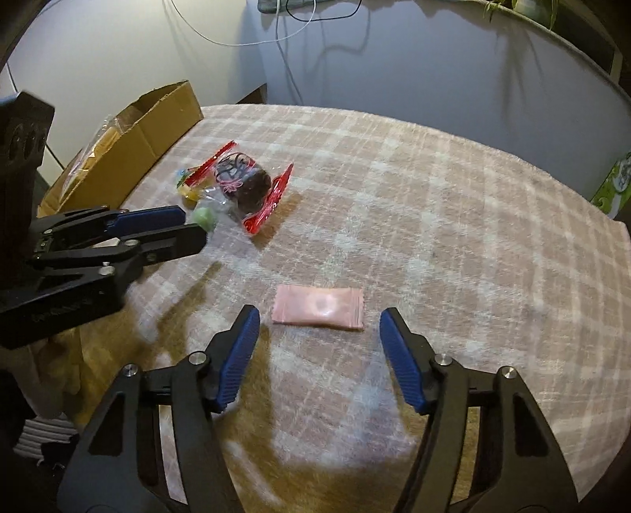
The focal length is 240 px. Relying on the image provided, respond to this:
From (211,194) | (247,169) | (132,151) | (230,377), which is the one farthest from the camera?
(132,151)

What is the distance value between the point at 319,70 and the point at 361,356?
28.18 inches

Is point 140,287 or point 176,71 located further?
point 176,71

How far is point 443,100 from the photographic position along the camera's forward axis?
476mm

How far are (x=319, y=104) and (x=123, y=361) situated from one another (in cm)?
77.2

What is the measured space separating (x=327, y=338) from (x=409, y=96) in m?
0.644

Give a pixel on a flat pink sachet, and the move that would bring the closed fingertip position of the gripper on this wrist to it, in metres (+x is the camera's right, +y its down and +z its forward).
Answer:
(318, 311), offset (0.000, -0.004, -0.005)

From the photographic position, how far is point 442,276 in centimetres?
13.0

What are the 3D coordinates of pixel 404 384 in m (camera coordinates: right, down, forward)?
(0.033, 0.051, 0.078)

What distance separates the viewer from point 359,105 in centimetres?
60.8

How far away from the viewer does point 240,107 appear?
0.277 meters

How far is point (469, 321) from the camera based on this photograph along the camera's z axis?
0.370 feet

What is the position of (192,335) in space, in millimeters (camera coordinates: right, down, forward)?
(-75, 52, 126)

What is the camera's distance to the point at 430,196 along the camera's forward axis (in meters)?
0.161

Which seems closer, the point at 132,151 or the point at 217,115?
the point at 132,151

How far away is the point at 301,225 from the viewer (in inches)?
6.34

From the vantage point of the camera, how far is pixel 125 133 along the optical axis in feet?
0.577

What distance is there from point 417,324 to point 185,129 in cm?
33.5
